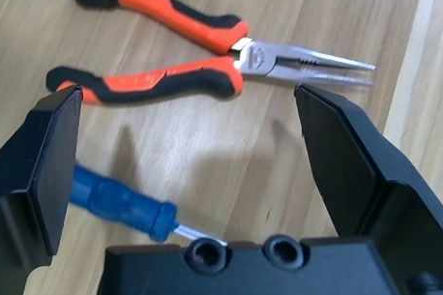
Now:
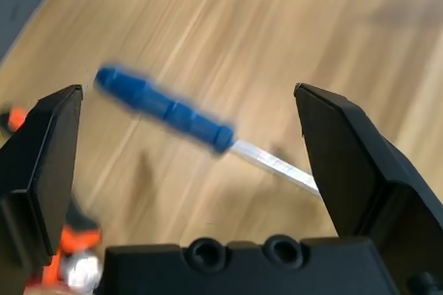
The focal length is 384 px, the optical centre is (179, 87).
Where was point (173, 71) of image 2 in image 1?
[98, 135]
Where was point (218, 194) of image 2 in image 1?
hidden
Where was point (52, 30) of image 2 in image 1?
out of view
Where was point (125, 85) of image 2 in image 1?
hidden
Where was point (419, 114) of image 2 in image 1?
hidden
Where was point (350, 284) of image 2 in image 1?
on the gripper
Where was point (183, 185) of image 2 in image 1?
hidden
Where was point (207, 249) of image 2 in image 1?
on the gripper
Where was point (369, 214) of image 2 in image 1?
on the gripper
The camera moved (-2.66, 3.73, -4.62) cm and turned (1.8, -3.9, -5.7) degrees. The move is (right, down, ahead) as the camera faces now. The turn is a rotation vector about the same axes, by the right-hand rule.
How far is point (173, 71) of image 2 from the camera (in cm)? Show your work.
Same point in image 1: (98, 135)
Lens distortion: small
Without the rotation = (98, 135) rotated by (-1.8, 3.9, 5.7) degrees = (120, 140)
Shift in y = 140 - 71 = 69 px
Pixels from centre = 140 - 87 = 53 px
Depth = (focal length * move down - pixels from centre * move ahead) / shift = (384 * 3.73 - 53 * (-4.62)) / 69 = (1432.32 - (-244.86)) / 69 = 1677.18 / 69 = 24.3 cm
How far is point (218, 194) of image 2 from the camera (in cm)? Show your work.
Same point in image 1: hidden, so can't triangulate
Depth by eye ≈ 21.7 cm
